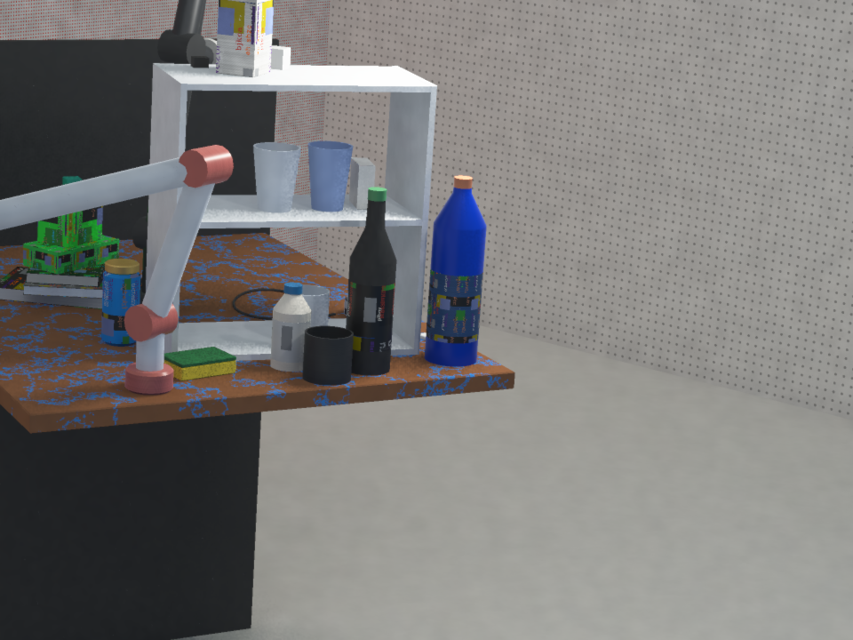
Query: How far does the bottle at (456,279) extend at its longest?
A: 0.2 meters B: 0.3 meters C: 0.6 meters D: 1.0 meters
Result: B
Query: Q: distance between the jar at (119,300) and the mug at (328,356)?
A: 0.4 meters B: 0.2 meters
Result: A
